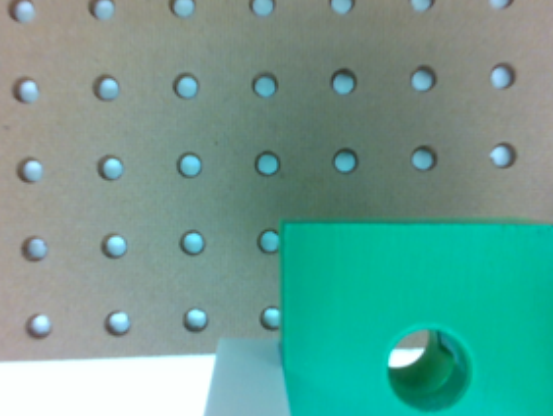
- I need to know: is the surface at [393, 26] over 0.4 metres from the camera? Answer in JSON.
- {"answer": false}
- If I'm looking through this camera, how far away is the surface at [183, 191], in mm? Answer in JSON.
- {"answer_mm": 188}
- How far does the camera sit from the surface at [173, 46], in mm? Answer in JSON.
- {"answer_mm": 186}
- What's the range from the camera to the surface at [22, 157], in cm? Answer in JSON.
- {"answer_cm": 18.7}
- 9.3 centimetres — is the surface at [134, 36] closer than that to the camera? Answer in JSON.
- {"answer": false}
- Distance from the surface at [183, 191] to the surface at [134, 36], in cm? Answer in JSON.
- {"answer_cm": 5.0}
